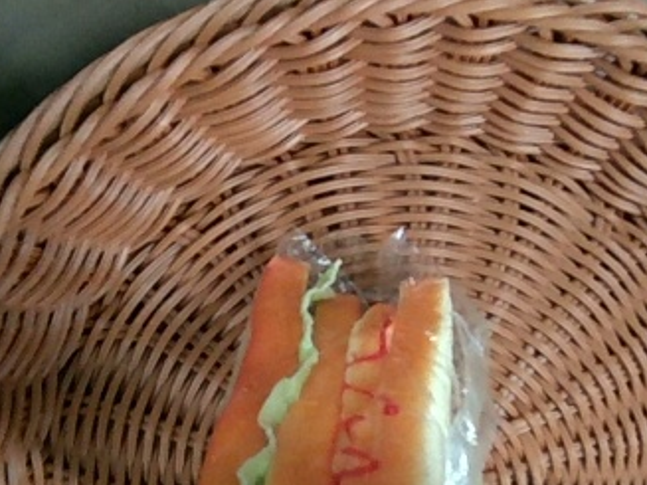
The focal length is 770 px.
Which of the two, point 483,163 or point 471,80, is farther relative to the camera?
point 483,163

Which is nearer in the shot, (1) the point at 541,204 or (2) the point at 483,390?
(2) the point at 483,390

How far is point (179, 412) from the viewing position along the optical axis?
22.7cm

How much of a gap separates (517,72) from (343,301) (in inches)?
3.01

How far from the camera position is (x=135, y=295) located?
0.734 ft

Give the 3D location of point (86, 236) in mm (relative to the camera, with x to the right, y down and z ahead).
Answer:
(-63, -1, 206)

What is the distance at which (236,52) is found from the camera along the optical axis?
184mm

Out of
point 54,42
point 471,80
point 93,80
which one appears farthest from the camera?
point 54,42

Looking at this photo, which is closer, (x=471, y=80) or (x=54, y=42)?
(x=471, y=80)

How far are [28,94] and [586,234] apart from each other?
0.567 ft

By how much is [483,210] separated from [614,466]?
91 mm

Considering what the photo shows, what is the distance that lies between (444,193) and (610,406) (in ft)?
0.278

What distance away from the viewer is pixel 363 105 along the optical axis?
0.221 metres

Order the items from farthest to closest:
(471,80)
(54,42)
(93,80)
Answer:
(54,42) → (471,80) → (93,80)

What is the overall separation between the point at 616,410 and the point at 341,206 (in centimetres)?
10.7

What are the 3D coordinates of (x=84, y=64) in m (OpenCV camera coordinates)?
(-0.071, -0.052, 0.233)

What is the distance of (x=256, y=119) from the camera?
21.0 centimetres

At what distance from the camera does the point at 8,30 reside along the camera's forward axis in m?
0.231

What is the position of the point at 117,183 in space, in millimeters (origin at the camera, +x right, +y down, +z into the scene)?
(-53, -15, 200)

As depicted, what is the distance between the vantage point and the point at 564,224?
0.235 meters

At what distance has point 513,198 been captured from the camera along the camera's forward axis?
0.233 meters

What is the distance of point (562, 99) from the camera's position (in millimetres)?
212

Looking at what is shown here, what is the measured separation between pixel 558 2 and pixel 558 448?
0.430ft
